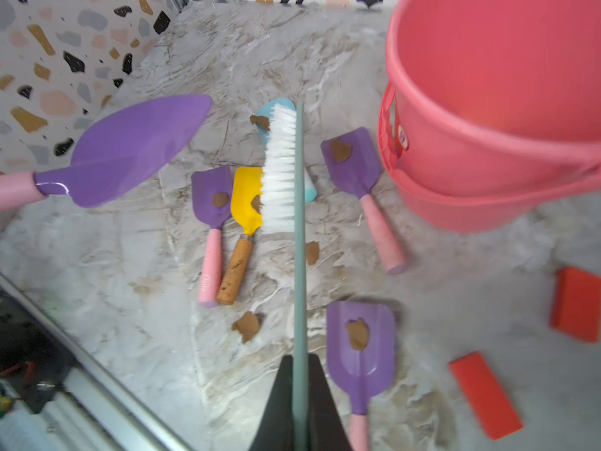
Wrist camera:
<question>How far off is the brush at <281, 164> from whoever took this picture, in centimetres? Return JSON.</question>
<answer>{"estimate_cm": 12.1}</answer>
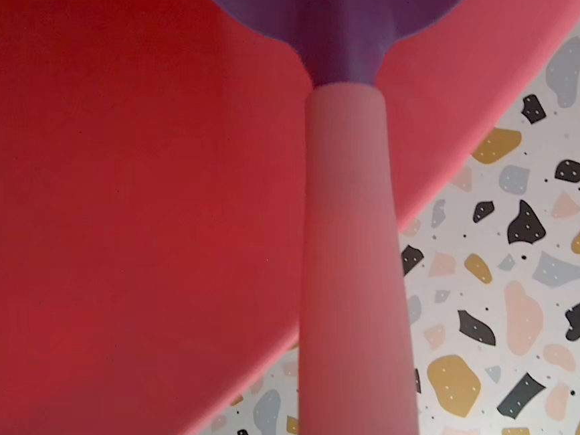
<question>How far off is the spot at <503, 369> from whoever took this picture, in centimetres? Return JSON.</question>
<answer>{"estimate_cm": 44.9}</answer>
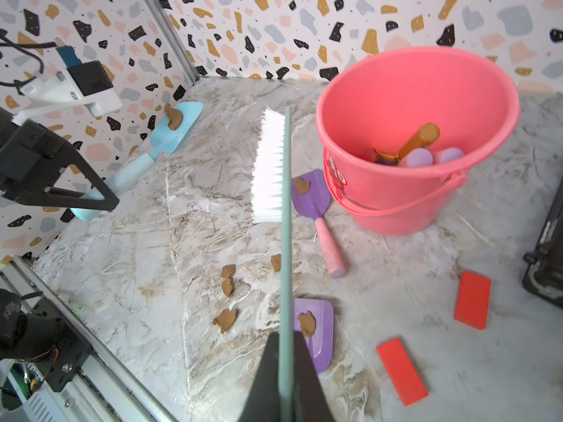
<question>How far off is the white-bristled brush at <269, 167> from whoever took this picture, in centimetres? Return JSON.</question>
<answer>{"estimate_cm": 12.2}</answer>
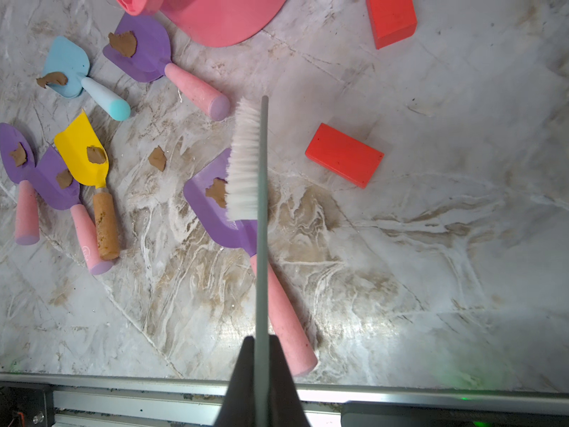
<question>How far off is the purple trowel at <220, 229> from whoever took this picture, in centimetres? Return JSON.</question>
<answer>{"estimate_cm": 24.5}</answer>
